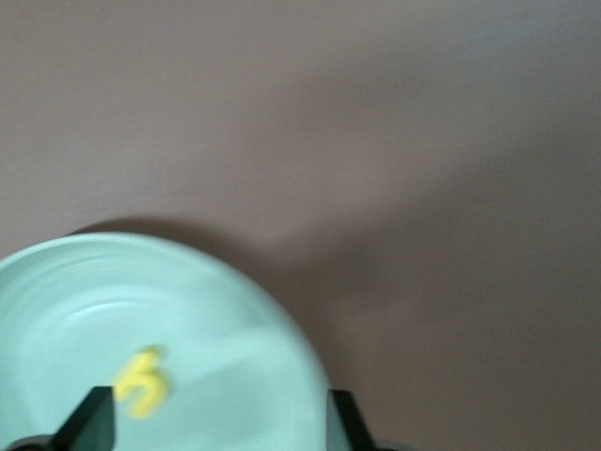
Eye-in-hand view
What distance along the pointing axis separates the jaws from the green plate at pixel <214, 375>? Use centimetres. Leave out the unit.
6.9

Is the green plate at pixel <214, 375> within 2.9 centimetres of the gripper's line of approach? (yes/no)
yes

